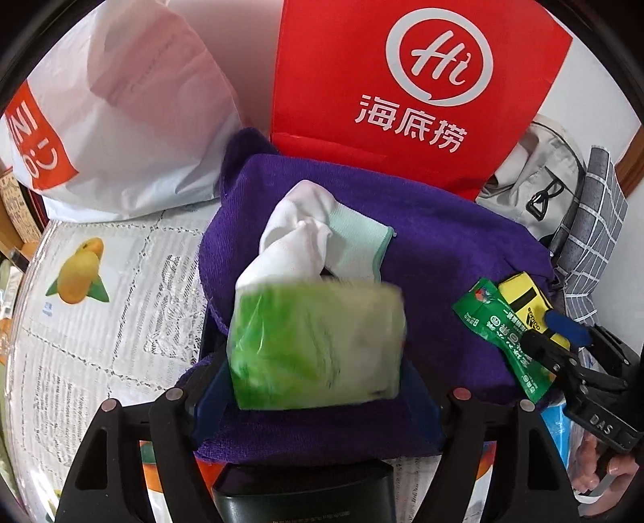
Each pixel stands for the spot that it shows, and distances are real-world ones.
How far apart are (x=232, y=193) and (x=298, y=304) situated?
0.359 feet

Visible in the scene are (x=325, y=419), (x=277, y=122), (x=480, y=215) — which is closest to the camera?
(x=325, y=419)

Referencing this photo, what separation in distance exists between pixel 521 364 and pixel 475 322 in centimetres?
5.9

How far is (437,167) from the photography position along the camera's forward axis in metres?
0.19

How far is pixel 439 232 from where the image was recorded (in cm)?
22.2

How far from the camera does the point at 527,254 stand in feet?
0.69

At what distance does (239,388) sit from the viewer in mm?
92

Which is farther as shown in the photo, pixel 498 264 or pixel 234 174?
pixel 498 264

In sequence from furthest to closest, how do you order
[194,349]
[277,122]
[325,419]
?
[277,122]
[194,349]
[325,419]

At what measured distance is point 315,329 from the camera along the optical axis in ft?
0.31

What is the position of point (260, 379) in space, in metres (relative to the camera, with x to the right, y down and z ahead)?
(-0.023, 0.040, 0.090)

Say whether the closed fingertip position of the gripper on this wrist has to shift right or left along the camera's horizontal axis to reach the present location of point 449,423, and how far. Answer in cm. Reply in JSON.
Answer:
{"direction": "right", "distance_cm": 4.2}

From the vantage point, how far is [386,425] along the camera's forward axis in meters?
0.12

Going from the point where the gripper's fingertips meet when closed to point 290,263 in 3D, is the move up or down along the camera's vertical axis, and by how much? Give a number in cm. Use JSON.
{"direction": "up", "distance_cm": 4.3}

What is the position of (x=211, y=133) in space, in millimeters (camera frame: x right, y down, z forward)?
(-80, -111, 151)

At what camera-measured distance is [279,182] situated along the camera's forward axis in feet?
0.60

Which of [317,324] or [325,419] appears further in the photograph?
[325,419]

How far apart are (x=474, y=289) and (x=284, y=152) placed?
8.41 inches

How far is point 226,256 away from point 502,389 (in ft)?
0.77

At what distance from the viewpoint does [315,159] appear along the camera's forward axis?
0.653 feet

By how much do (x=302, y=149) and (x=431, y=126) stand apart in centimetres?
11.2

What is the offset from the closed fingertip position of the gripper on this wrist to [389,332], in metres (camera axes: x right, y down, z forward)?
(0.030, -0.013, -0.030)

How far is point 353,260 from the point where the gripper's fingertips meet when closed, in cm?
7.1

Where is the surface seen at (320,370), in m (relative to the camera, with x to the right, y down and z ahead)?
(0.001, 0.035, 0.092)

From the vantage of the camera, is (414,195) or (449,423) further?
(414,195)

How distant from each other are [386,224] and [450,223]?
7.8 cm

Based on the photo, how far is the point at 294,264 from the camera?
4.67 inches
